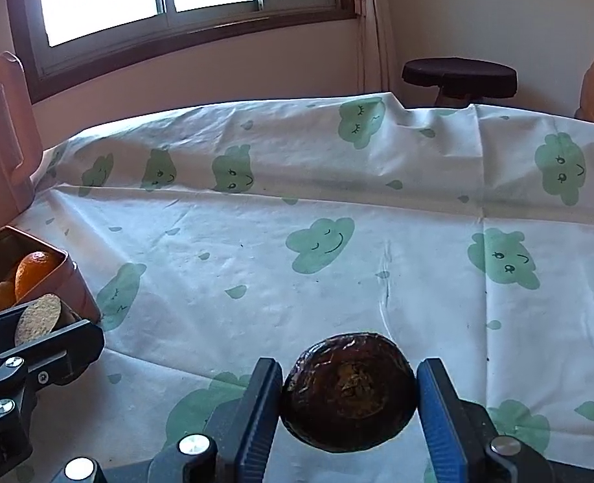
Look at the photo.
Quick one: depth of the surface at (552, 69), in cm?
approx. 175.5 centimeters

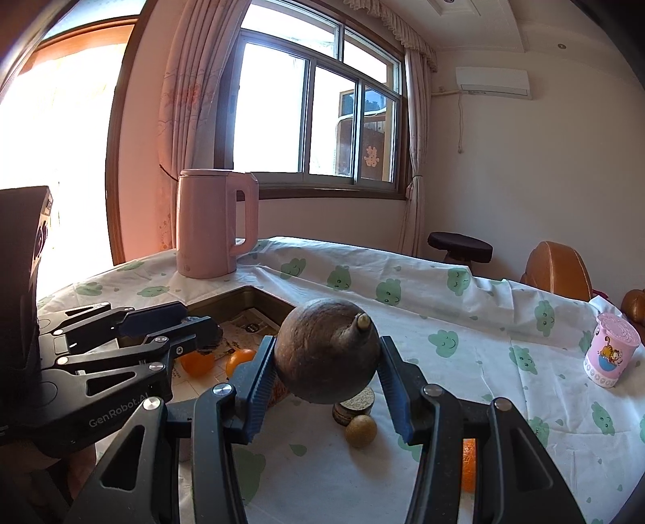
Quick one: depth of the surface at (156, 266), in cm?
approx. 45.8 centimeters

